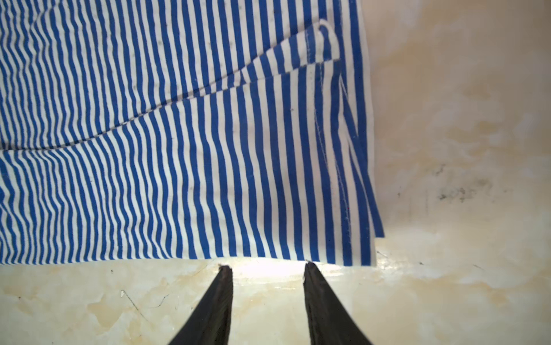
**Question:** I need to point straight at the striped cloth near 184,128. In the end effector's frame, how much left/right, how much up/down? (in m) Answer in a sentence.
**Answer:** In the gripper's own frame, pointing the fingers straight at the striped cloth near 184,128 calls for a shift of 0.060 meters left and 0.045 meters up.

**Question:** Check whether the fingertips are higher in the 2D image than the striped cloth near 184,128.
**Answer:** No.

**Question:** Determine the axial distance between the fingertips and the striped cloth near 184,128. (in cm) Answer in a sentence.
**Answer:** To be level with the striped cloth near 184,128, the gripper must still advance 7.9 centimeters.

